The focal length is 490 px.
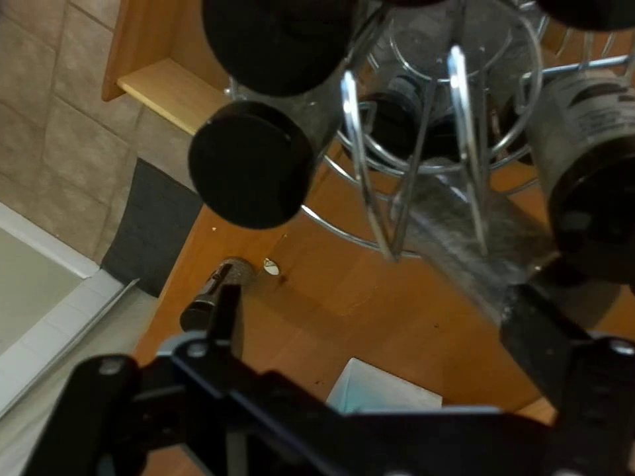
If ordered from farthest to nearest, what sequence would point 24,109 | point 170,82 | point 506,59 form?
point 24,109 > point 170,82 > point 506,59

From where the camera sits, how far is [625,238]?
0.151 meters

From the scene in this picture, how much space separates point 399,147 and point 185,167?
51.82 inches

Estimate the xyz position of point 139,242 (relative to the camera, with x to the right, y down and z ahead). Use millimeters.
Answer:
(-657, 18, 1743)

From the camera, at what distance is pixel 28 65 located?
1.446m

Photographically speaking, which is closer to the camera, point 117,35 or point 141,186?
point 117,35

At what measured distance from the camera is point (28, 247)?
178.7 cm

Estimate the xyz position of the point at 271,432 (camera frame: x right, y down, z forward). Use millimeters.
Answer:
(-8, 34, 84)

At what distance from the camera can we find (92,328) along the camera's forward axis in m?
1.610

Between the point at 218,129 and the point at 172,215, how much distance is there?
1.531 meters

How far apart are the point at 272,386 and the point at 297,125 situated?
0.317ft

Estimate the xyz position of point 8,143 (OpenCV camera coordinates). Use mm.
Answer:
(-1096, -335, 1651)

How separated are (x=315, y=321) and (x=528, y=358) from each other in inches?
15.60

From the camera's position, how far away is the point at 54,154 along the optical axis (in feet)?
5.309

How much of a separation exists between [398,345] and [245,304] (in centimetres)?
17.4

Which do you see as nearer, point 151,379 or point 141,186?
point 151,379

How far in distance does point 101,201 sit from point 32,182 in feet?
0.972

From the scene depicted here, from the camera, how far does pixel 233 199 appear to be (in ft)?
0.569

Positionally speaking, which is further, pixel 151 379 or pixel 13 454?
pixel 13 454

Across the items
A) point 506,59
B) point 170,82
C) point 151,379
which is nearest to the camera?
point 151,379

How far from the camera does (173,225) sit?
1647 mm

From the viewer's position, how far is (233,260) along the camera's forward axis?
0.502m

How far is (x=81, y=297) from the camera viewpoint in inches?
68.28
